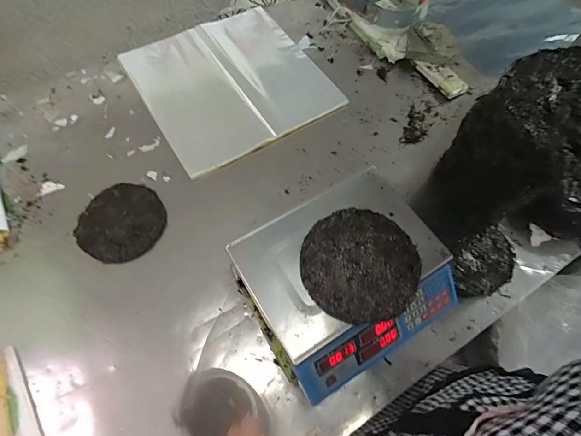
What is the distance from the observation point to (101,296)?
0.741 meters

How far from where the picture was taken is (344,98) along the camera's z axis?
1056mm

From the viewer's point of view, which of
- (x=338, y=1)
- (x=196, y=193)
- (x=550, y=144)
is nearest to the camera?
(x=550, y=144)

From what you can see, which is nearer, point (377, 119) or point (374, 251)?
point (374, 251)

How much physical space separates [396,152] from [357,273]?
52.6 cm

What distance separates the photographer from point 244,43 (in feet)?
3.867

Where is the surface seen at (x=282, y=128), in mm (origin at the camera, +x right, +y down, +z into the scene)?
(-23, -256, 980)

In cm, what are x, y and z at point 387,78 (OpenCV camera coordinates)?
(32.4, -46.3, 114.1)

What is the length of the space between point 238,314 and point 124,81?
2.600 ft

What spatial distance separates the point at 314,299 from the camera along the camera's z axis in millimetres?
560

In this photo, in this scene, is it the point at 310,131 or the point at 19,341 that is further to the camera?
the point at 310,131

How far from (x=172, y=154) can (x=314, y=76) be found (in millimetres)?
521

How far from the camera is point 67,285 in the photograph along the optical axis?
744mm

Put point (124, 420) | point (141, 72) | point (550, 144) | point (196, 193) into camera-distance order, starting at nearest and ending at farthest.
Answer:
point (550, 144), point (124, 420), point (196, 193), point (141, 72)

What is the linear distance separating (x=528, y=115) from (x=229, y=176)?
63.1 cm

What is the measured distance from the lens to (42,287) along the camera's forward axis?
29.08 inches

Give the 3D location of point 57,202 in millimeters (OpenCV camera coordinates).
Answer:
(-569, -38, 840)

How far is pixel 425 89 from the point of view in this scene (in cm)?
112.5

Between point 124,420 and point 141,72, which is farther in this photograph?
point 141,72

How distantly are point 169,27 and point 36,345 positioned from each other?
2.399 m

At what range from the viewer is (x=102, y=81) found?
1.054m

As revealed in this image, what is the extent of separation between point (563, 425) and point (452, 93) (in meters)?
1.090

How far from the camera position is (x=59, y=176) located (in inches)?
34.39
